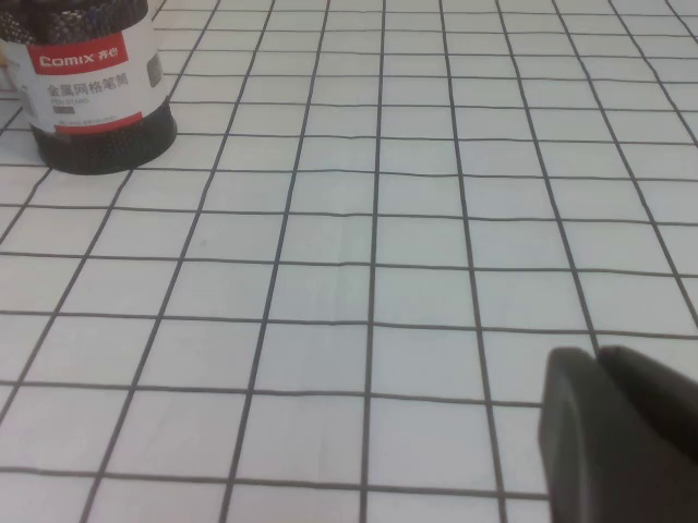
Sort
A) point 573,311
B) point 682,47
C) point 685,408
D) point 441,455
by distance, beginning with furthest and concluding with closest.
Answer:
point 682,47 > point 573,311 > point 441,455 > point 685,408

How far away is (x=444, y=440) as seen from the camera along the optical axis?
25.1 cm

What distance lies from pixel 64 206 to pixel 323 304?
0.534 feet

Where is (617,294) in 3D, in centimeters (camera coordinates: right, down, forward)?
(12.8, 1.2, 30.7)

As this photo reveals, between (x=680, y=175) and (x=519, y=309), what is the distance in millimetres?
152

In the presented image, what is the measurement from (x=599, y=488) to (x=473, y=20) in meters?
0.526

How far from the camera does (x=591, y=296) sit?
0.306 metres

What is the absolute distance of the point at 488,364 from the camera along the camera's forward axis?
278 mm

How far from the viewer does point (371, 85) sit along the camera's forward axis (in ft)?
1.508

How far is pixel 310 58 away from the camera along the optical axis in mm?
492

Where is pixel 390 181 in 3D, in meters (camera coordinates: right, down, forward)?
(0.029, -0.050, 0.376)

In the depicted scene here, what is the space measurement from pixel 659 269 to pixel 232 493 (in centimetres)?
22.3

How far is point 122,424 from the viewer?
0.259 meters

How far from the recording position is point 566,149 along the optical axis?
1.299ft

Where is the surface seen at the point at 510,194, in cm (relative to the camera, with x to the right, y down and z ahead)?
(9.4, -4.1, 36.4)

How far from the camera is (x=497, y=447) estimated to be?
24.9cm

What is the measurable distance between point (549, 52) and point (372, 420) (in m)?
0.351

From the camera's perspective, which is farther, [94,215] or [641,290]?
[94,215]

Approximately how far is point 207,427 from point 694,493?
21.5cm

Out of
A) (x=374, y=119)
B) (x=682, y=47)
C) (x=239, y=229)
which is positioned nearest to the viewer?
(x=239, y=229)

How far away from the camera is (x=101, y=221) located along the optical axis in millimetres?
353

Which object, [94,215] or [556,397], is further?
[94,215]

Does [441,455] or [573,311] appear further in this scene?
[573,311]
